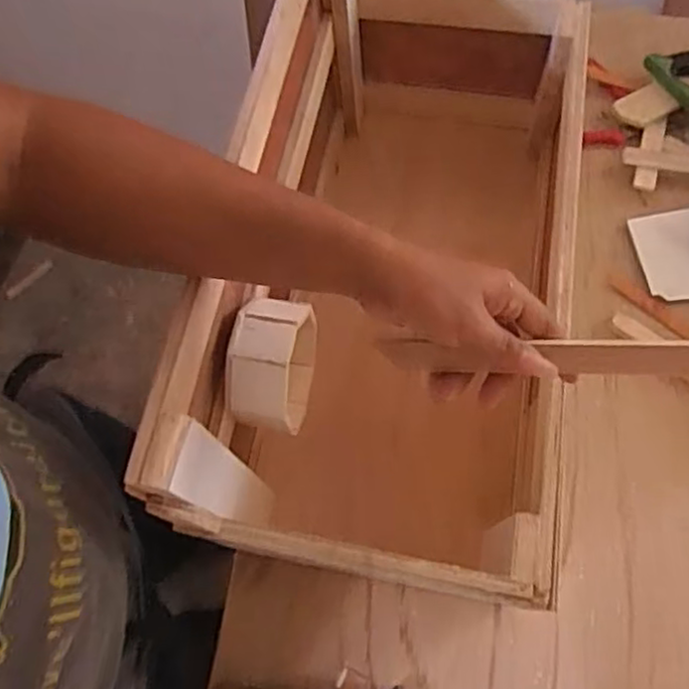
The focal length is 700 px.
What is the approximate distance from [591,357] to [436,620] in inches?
15.38

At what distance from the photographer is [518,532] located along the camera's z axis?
21.59 inches

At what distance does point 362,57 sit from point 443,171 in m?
0.183

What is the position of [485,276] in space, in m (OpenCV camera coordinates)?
(0.095, -0.047, 0.460)

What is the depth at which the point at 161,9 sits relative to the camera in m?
1.466

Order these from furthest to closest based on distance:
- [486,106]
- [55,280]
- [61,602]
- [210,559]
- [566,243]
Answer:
[55,280] > [210,559] > [486,106] > [566,243] > [61,602]

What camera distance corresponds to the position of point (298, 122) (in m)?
0.711

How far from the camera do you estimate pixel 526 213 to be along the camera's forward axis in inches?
35.64

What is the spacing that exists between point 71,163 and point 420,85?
57.3 cm

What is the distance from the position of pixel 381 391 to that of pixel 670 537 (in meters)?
0.341

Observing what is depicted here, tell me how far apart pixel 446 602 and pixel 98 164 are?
0.556 m

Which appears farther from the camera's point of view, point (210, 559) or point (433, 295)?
point (210, 559)

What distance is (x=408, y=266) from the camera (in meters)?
0.446

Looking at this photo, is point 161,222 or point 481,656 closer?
point 161,222

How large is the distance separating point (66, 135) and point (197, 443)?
8.49 inches

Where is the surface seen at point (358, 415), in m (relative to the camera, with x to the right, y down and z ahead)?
(0.017, 0.076, 0.795)

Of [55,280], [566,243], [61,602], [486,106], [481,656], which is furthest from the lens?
[55,280]

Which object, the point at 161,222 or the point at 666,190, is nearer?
the point at 161,222

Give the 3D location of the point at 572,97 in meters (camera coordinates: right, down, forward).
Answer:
(0.226, -0.246, 0.663)

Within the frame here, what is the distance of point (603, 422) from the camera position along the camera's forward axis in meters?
0.769

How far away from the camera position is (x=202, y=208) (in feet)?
1.428

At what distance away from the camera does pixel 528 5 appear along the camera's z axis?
735mm

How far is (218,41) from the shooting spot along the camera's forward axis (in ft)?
4.883
